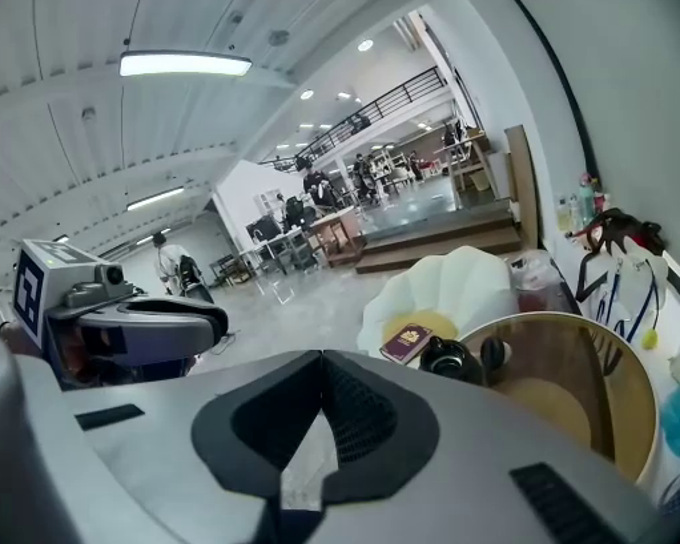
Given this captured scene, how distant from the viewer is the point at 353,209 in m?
2.859

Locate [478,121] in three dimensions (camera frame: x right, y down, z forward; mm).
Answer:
(3760, -3843, 3965)

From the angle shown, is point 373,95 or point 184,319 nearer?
point 184,319

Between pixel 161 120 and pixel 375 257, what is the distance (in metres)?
3.327

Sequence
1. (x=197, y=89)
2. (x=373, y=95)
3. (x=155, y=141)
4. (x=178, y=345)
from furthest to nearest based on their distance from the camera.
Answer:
(x=373, y=95) → (x=155, y=141) → (x=197, y=89) → (x=178, y=345)

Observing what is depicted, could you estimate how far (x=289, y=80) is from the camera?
1.980m

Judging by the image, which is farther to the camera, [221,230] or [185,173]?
[221,230]

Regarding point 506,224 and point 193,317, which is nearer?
point 193,317

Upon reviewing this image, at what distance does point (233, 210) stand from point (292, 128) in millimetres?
2526

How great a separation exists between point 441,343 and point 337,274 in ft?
8.234

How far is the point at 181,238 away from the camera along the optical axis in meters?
4.512

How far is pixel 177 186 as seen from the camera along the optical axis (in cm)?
317.3

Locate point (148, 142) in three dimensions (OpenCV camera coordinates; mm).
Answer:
(-2628, -1745, 1740)

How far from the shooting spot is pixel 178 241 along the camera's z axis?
4472 mm

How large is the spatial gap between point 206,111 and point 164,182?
218.3 centimetres

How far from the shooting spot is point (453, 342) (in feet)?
1.263

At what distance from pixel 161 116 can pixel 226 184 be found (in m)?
2.968

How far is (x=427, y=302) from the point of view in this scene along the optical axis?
115.6cm

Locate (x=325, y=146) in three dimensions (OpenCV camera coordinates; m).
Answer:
(-0.368, -3.515, 5.045)

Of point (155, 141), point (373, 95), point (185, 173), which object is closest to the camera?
point (155, 141)

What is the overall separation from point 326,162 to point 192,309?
19.188 ft

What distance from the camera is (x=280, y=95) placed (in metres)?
2.232

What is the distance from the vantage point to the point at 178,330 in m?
0.108
